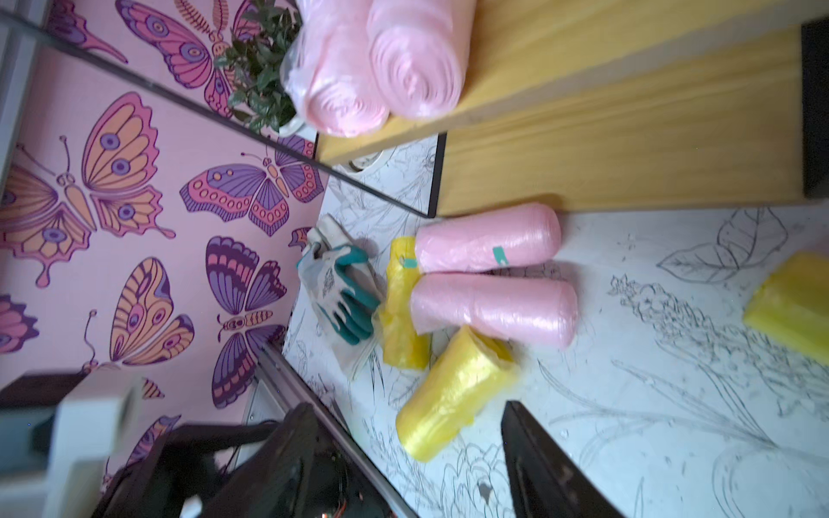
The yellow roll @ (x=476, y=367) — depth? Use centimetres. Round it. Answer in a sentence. The depth of the yellow roll @ (x=476, y=367) is 25 centimetres.
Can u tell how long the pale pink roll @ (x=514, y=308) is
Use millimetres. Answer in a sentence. The actual length of the pale pink roll @ (x=514, y=308) is close to 149 millimetres.
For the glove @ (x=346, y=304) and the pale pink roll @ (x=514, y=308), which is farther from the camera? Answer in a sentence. Comparing how far the glove @ (x=346, y=304) and the pale pink roll @ (x=514, y=308) are from the camera, the farther is the glove.
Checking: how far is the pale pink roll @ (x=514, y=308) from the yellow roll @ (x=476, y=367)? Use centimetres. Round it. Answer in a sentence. The 3D distance between the pale pink roll @ (x=514, y=308) and the yellow roll @ (x=476, y=367) comes to 6 centimetres.
